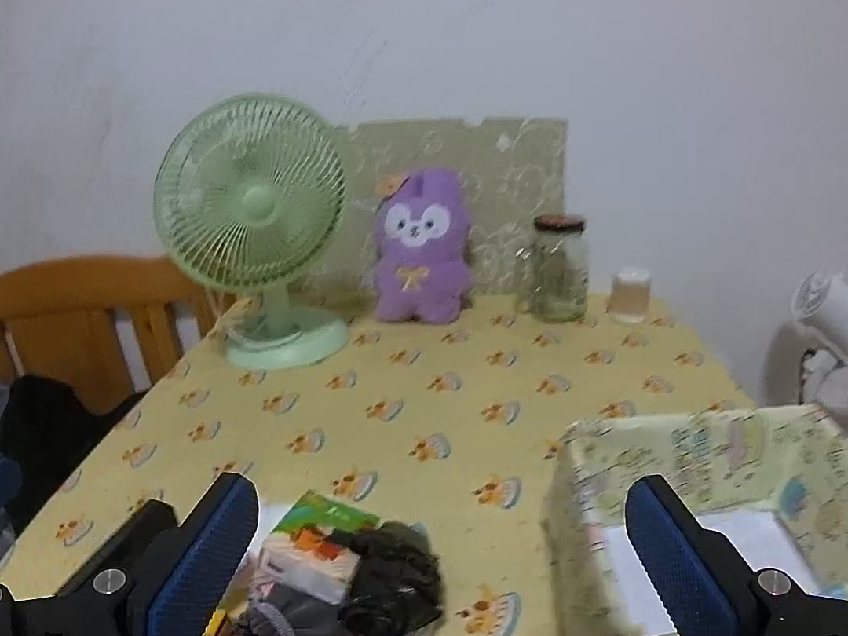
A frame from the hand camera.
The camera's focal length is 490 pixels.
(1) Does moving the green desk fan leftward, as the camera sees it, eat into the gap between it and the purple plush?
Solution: no
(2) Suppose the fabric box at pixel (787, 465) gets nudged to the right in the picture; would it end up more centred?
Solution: no
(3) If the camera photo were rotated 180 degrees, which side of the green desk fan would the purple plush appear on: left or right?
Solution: left
